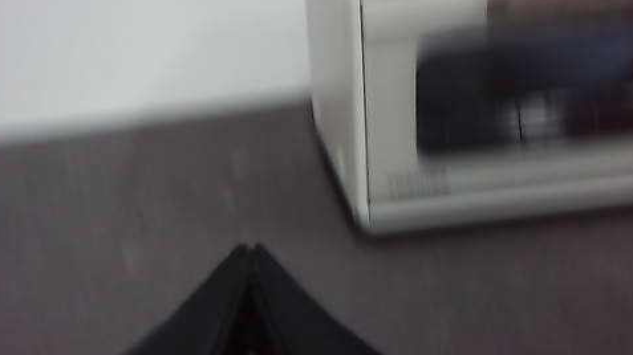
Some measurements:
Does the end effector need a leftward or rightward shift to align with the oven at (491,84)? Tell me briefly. Right, judging by the image.
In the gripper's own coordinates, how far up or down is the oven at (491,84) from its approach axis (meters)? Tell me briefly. Shift 0.03 m down.
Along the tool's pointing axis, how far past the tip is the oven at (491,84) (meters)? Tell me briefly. 0.27 m ahead.
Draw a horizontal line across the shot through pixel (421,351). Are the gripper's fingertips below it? No.
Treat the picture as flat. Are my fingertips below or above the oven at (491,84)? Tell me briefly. In the picture, the fingertips are below the oven at (491,84).
